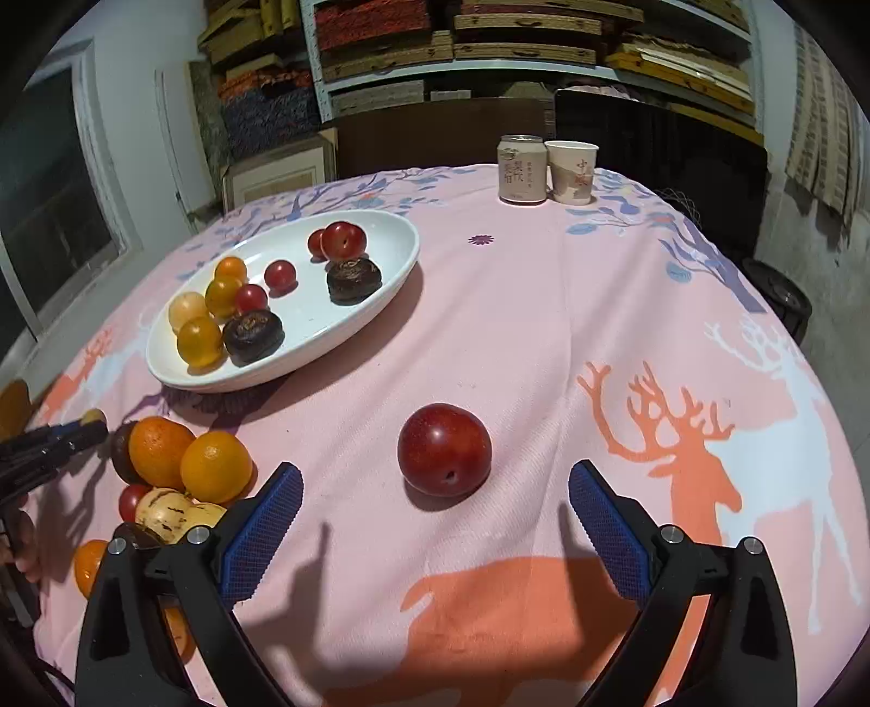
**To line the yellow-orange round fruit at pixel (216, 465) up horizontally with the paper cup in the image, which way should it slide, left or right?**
Right

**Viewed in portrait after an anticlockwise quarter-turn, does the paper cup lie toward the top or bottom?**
Top

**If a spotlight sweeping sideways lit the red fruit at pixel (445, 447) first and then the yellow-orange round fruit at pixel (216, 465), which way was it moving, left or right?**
Left

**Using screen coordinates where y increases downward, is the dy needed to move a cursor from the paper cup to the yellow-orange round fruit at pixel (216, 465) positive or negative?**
Positive

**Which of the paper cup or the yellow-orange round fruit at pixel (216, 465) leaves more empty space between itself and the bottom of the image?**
The paper cup

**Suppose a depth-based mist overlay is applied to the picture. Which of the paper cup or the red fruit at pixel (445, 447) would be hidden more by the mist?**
The paper cup

